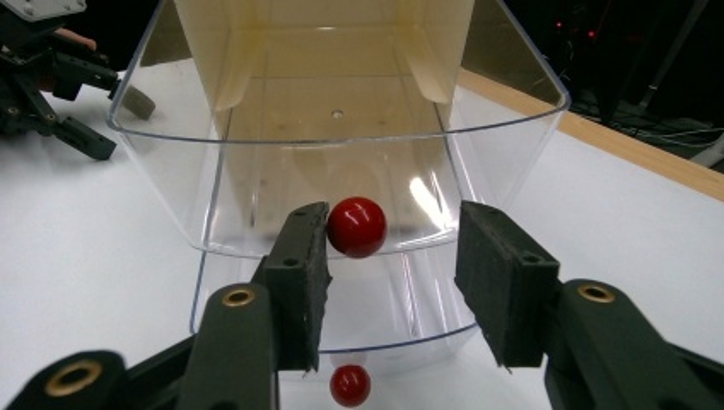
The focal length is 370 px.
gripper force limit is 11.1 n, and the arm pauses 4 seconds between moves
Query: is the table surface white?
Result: yes, it's white
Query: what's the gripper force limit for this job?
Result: 11.1 n
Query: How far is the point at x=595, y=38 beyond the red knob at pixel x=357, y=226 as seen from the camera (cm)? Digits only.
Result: 171.5
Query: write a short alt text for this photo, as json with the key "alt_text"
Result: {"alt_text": "wrist view of a robot gripper in front of a clear plastic container on a white table"}
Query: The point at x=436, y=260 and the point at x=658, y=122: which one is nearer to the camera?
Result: point at x=436, y=260
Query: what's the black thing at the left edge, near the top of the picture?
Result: it looks like part of another robot arm or gripper.
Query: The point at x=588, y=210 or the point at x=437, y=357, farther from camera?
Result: point at x=588, y=210
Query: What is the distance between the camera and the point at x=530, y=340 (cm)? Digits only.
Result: 7.4
